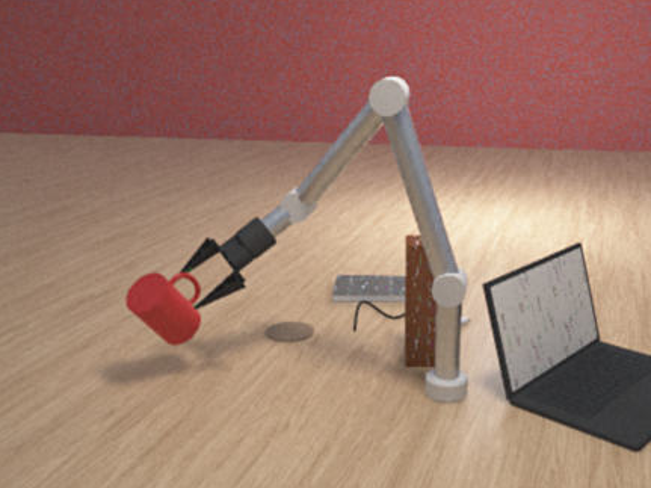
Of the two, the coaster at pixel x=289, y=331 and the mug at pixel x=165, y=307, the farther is the coaster.
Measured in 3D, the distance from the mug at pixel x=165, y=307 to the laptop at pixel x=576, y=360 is 0.72 meters.
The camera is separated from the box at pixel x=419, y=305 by 1.24 meters.
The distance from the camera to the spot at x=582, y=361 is 1.25 meters.
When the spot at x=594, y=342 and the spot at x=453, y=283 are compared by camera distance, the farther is the spot at x=594, y=342.
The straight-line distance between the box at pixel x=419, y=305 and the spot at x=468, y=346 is 0.18 meters.
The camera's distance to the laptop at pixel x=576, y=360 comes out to 1.26 meters.
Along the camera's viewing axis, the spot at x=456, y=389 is 1.13 meters out.
